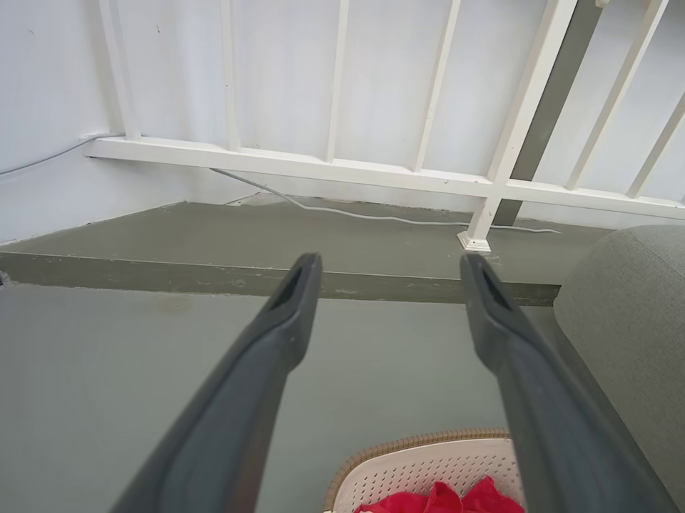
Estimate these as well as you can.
Work out how much farther the spot at pixel column 153, row 84 lies from the camera than the spot at pixel column 45, row 91 does. No need to be exact.
Answer:
approx. 0.11 metres
Who's farther from the camera here, the spot at pixel column 303, row 296 or the spot at pixel column 594, row 224?
Answer:
the spot at pixel column 594, row 224
Please report the distance between the lens and the spot at pixel column 561, row 256. No need to be exact.
Answer:
approx. 0.88 metres
